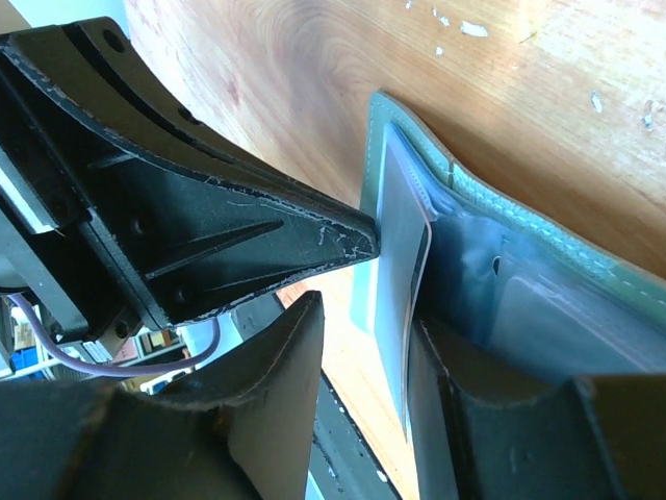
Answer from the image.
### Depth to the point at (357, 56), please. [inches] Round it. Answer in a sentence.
The estimated depth of the point at (357, 56) from the camera is 6 in.

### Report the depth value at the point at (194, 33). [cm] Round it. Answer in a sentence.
In camera coordinates, the point at (194, 33) has a depth of 31 cm.

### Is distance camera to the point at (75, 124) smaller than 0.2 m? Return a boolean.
True

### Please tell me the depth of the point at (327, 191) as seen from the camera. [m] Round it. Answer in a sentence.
From where the picture was taken, the point at (327, 191) is about 0.20 m away.

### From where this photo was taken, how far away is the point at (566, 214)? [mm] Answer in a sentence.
In this image, the depth of the point at (566, 214) is roughly 99 mm.

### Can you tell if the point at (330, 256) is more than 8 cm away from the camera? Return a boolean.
True

